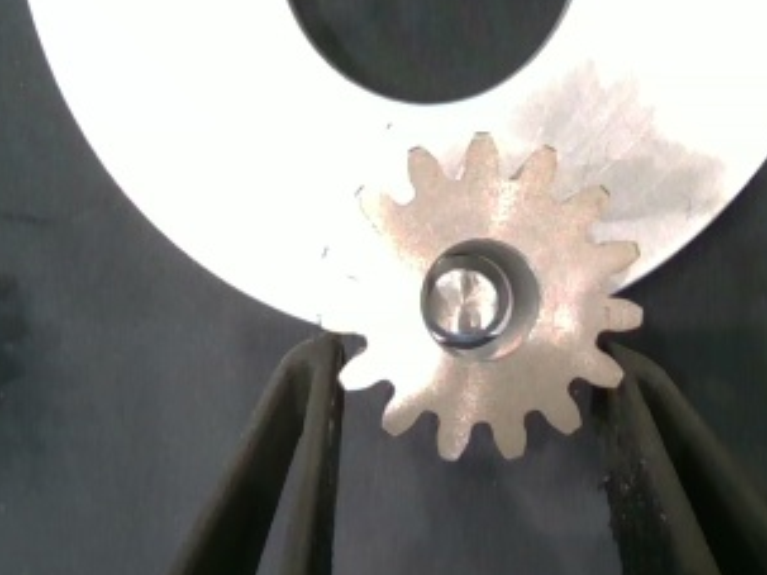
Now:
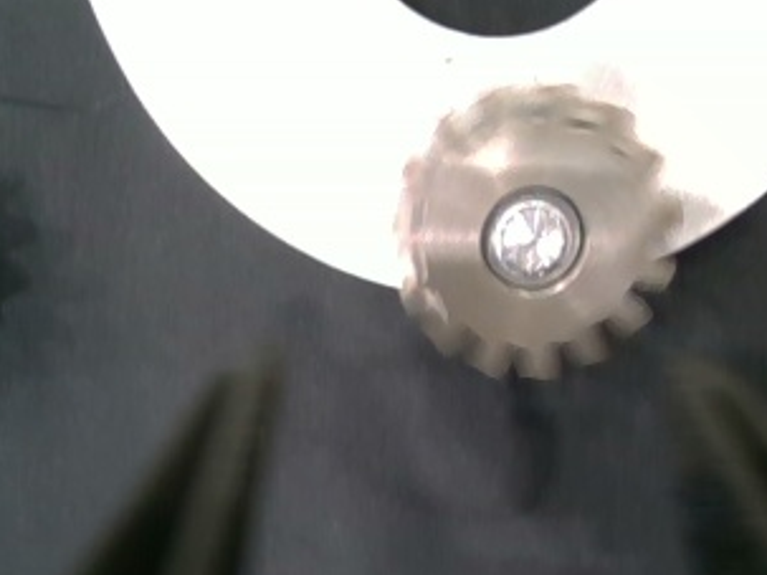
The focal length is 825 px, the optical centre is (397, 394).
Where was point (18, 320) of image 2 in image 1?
[15, 403]
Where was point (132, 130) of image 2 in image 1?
[110, 239]
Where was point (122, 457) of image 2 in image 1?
[113, 521]
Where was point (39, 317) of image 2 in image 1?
[33, 401]
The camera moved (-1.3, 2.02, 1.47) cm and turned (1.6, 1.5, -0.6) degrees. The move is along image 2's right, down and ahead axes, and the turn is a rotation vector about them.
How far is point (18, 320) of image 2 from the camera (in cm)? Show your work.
Match in image 1: (15, 403)
Lens distortion: small
With the camera's turn undone = (15, 403) rotated by (-1.6, -1.5, 0.6) degrees = (-12, 422)
Parallax in y = 422 - 320 = 102 px
Pixels from centre = 422 - 394 = 28 px
Depth = (focal length × move down - pixels from centre × move ahead) / parallax = (825 × 2.02 - 28 × 1.47) / 102 = (1666.5 - 41.16) / 102 = 1625.34 / 102 = 15.9 cm
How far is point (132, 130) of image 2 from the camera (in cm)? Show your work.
Match in image 1: (110, 239)
Lens distortion: small
With the camera's turn undone = (110, 239) rotated by (-1.6, -1.5, 0.6) degrees = (89, 258)
Parallax in y = 258 - 130 = 128 px
Pixels from centre = 258 - 394 = -136 px
Depth = (focal length × move down - pixels from centre × move ahead) / parallax = (825 × 2.02 - (-136) × 1.47) / 128 = (1666.5 - (-199.92)) / 128 = 1866.42 / 128 = 14.6 cm
